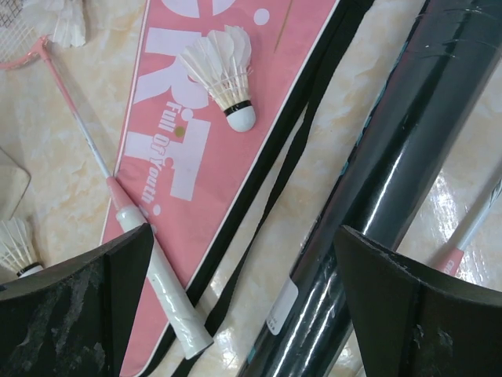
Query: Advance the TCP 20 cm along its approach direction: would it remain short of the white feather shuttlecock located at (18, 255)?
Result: no
